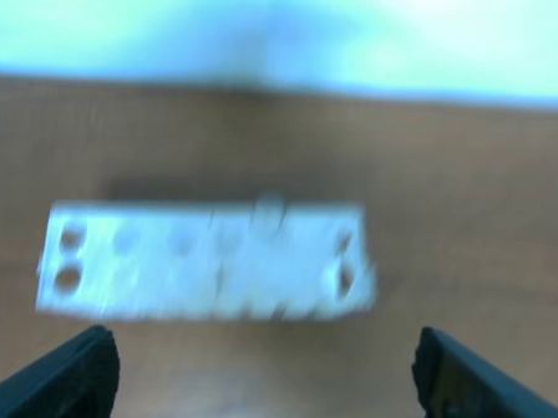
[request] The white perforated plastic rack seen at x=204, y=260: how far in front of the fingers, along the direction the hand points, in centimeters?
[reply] Roughly 11.8 centimeters ahead of the tips.
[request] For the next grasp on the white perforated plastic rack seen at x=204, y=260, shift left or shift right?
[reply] Left, as far as I can tell.
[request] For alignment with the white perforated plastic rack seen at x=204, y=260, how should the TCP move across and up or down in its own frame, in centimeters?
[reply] Go 3.6 centimeters to the left and 5.0 centimeters down.
